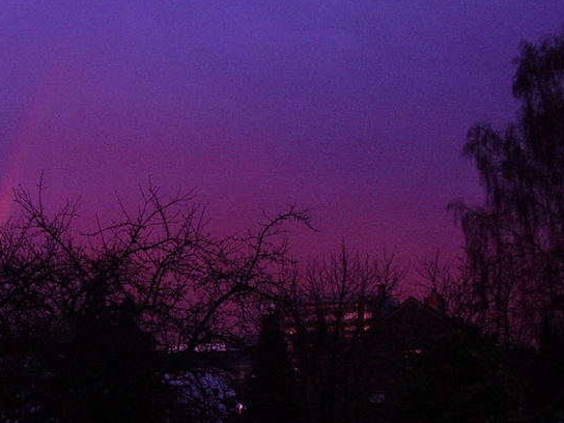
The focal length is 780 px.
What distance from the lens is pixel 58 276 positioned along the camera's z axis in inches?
201

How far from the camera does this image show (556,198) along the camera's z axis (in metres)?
22.4

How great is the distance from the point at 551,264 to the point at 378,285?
726cm

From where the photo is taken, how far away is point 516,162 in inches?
922

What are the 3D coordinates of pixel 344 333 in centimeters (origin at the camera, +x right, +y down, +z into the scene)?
(117, 227, 1459)

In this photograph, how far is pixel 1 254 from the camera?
209 inches

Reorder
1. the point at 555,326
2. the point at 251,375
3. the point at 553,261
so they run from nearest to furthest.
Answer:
the point at 251,375 < the point at 553,261 < the point at 555,326

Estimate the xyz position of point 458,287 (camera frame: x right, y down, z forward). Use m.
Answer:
(5.24, 2.27, 23.51)

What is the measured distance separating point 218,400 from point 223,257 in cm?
112

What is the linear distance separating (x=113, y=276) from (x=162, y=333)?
1.67ft

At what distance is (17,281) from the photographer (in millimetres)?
5006

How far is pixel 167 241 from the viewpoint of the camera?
5.90 m

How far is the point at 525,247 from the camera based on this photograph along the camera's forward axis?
2308 cm

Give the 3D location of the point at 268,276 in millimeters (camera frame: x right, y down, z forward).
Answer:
(-111, 512, 6166)

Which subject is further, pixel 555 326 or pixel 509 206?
pixel 555 326

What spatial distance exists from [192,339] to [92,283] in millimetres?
840

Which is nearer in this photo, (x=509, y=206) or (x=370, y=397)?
(x=370, y=397)

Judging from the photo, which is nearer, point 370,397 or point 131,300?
point 131,300

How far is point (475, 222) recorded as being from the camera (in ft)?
80.5

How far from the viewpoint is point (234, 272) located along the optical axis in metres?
5.96

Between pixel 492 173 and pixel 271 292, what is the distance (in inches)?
741

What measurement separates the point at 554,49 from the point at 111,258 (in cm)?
2056

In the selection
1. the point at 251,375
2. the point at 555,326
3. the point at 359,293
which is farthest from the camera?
the point at 555,326
